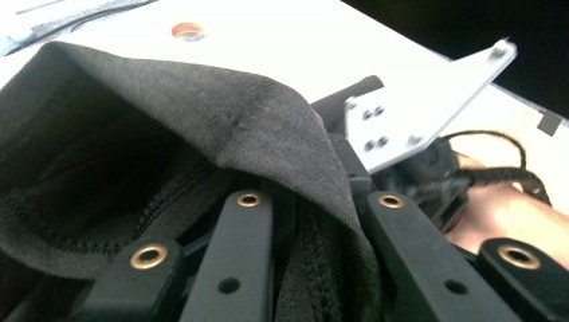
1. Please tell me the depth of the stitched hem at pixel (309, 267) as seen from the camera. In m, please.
roughly 0.079 metres
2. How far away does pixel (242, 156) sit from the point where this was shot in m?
roughly 0.083 metres
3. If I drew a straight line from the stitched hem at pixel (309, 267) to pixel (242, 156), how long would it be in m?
roughly 0.036 metres
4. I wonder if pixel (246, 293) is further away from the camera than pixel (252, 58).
no
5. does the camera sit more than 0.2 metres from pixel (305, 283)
no
